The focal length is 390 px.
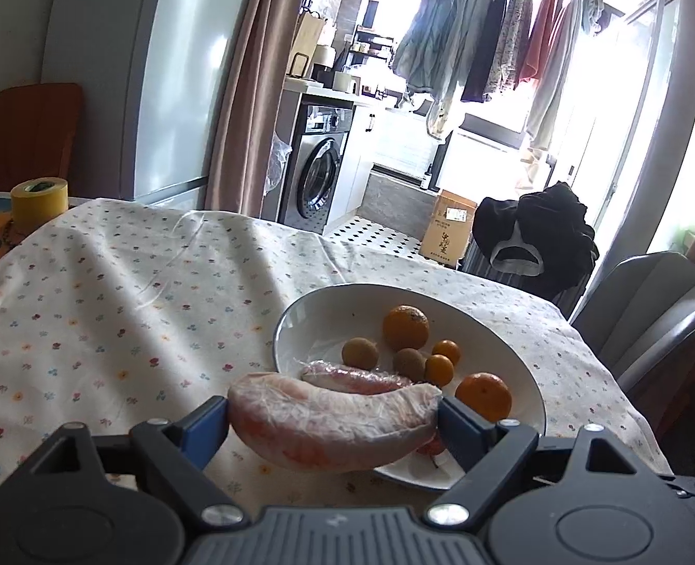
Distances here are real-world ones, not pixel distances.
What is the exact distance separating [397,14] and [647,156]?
2.158 m

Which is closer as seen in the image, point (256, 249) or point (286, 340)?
point (286, 340)

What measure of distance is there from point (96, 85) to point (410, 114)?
2.197 meters

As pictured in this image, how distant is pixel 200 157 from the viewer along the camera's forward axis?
106.4 cm

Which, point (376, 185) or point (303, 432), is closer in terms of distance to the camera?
point (303, 432)

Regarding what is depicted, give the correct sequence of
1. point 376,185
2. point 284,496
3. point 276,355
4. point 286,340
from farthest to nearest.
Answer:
1. point 376,185
2. point 286,340
3. point 276,355
4. point 284,496

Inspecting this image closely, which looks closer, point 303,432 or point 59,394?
point 303,432

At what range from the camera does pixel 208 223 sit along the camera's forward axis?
47.0cm

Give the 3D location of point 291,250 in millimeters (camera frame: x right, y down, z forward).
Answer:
(-66, -39, 455)

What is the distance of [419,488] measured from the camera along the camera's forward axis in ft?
0.564

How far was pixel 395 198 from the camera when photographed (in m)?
2.756

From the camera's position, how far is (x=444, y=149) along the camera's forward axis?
2612 millimetres

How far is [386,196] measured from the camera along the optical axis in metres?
2.779

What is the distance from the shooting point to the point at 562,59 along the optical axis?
149.4 cm

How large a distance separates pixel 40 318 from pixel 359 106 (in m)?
2.131

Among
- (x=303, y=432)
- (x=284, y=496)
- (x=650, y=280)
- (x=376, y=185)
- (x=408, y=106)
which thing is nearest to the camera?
(x=303, y=432)

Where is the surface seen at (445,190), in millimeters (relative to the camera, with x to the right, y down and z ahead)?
(679, -643, 2570)

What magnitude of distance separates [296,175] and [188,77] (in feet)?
2.730

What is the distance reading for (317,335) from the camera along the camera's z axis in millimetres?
286

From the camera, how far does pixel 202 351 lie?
268 millimetres

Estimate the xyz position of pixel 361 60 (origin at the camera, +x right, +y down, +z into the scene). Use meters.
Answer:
(0.113, -1.610, 2.463)

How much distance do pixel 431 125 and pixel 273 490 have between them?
207.6 cm

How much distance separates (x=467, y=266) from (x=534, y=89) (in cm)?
127.1
